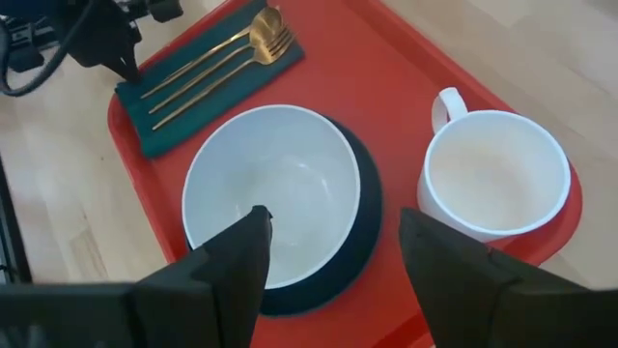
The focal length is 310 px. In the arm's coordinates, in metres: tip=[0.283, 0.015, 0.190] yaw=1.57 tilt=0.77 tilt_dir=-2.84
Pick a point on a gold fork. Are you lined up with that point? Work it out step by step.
Gold fork: at (266, 53)
Where the gripper would land if lowered straight down: (379, 267)
Offset right in the picture ≈ -0.117 m
Offset up in the picture ≈ 0.259 m
Picture right, in the arm's axes = (cos(yaw), sin(yaw)) = (cos(1.57), sin(1.57)) = (0.001, 1.000)
Picture up, in the arm's axes = (-sin(yaw), cos(yaw)) = (-1.000, 0.001)
Move = offset right · picture right + offset up · picture up = -0.117 · (0.001, 1.000) + 0.259 · (-1.000, 0.001) = (-0.259, -0.117) m
Goal = tip + move = (0.283, 0.015) + (-0.259, -0.117) = (0.024, -0.102) m
Distance to move = √((-0.259)² + (-0.117)²) = 0.284 m
Lined up (within 0.02 m)? 0.284 ≥ 0.02, so no
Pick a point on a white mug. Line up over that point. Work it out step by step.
White mug: at (494, 182)
Where the gripper would land if lowered straight down: (379, 267)
Offset right in the picture ≈ 0.095 m
Offset up in the picture ≈ 0.056 m
Picture right, in the arm's axes = (cos(yaw), sin(yaw)) = (cos(1.57), sin(1.57)) = (0.001, 1.000)
Picture up, in the arm's axes = (-sin(yaw), cos(yaw)) = (-1.000, 0.001)
Move = offset right · picture right + offset up · picture up = 0.095 · (0.001, 1.000) + 0.056 · (-1.000, 0.001) = (-0.056, 0.095) m
Goal = tip + move = (0.283, 0.015) + (-0.056, 0.095) = (0.227, 0.110) m
Distance to move = √((-0.056)² + 0.095²) = 0.110 m
Lined up already (within 0.02 m)? 0.110 ≥ 0.02, so no
